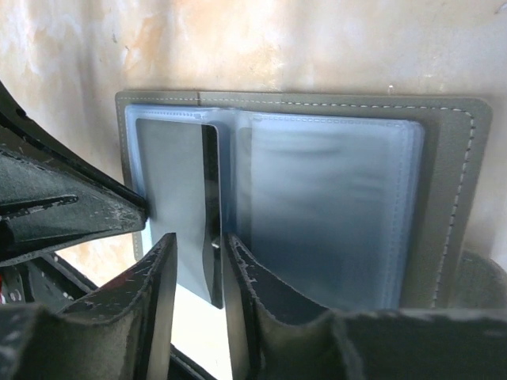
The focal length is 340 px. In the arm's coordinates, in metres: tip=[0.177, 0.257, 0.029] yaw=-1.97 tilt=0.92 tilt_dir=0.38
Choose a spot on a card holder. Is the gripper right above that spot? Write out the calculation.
Card holder: pixel (451, 158)
Where the gripper would land: (217, 232)
Gap right in the picture ≈ 0.083 m
Gap up in the picture ≈ 0.044 m
Picture right, in the arm's axes = (cos(yaw), sin(yaw)) = (cos(-1.97), sin(-1.97)) = (-0.389, -0.921)
Picture up, in the arm's axes = (-sin(yaw), cos(yaw)) = (0.921, -0.389)
Move = gap right × picture right + gap up × picture up = 0.083 × (-0.389, -0.921) + 0.044 × (0.921, -0.389) = (0.008, -0.094) m
Target = tip + move = (0.177, 0.257) + (0.008, -0.094) = (0.185, 0.163) m
Distance to move = √(0.008² + (-0.094)²) = 0.094 m
Lined up (within 0.02 m)? 0.094 ≥ 0.02, so no
